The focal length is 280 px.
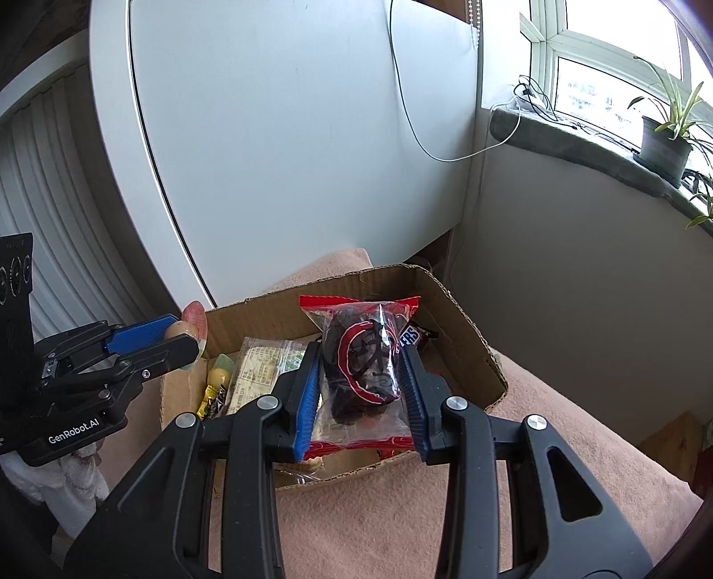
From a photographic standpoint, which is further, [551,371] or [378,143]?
[551,371]

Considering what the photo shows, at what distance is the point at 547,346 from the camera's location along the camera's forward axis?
628mm

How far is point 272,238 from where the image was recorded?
0.333 metres

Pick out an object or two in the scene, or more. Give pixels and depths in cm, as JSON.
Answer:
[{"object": "wafer pack", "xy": [258, 369], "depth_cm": 20.6}, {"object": "open cardboard box", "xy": [459, 316], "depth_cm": 22.6}]

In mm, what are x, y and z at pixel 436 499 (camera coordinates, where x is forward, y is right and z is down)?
(160, 62, 173)

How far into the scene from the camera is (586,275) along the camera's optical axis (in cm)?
46.9

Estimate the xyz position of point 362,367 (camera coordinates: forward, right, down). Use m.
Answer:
(0.095, 0.002, 0.031)

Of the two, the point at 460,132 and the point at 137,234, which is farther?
the point at 460,132

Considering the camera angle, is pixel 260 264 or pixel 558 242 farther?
pixel 558 242

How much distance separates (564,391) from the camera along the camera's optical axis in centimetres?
61.8

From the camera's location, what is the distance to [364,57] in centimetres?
27.3

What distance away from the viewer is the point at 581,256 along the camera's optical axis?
46.6 cm

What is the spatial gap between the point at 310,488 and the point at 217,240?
0.263 m

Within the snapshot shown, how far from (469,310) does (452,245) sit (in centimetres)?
22.3

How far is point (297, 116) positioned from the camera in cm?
26.8

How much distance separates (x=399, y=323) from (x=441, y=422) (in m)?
0.047

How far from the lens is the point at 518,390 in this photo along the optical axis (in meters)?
0.224

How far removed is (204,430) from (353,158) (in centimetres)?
36.7
